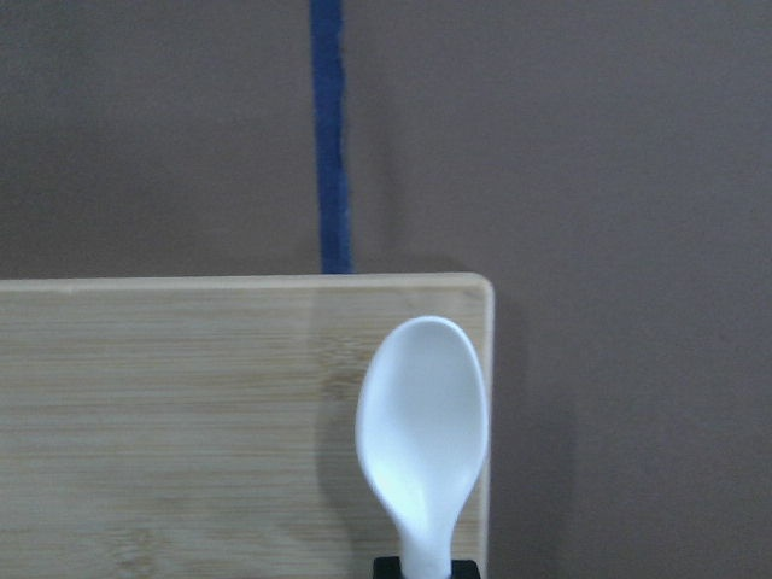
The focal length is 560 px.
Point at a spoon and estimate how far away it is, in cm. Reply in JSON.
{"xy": [422, 413], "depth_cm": 14.5}
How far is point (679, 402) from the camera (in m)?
0.178
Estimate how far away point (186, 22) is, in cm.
16.4
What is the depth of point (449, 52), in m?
0.165
